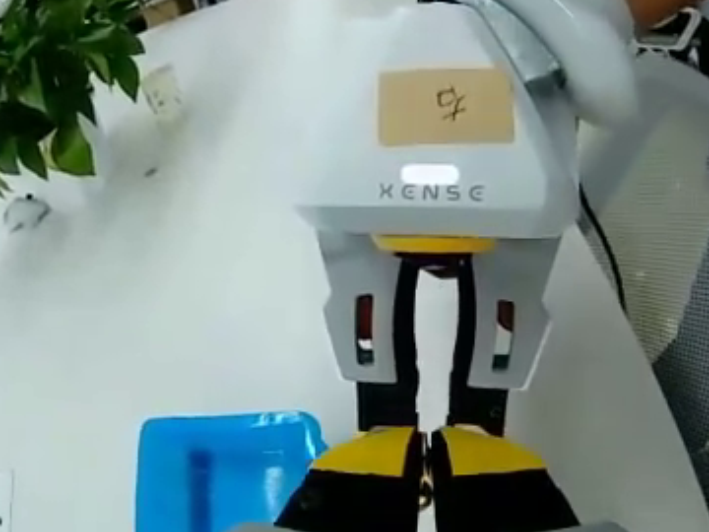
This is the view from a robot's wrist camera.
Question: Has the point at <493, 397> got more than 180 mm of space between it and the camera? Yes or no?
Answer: No.

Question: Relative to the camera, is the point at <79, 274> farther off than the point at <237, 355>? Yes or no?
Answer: Yes.

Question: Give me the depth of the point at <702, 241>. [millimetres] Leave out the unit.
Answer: 238

